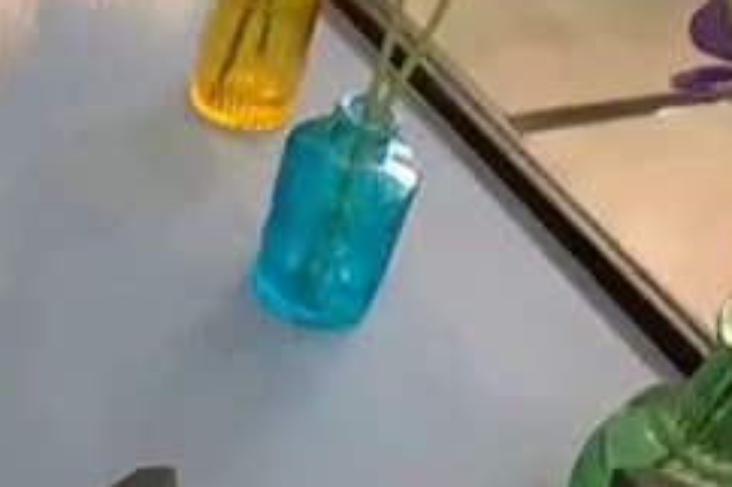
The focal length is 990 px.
**Question:** If a divider were set up midway between the green vase at [697, 431] and the blue vase at [346, 176], which compartment would the blue vase at [346, 176] end up in, from the camera's view: right or left?
**Answer:** left

**Question:** After a quarter turn clockwise, is the green vase at [697, 431] below or above the blue vase at [346, 176]?
**Answer:** below

**Question:** If detections are sorted by top-left-origin y in ascending order, which comes first, the blue vase at [346, 176] or the green vase at [697, 431]?
**Answer:** the blue vase

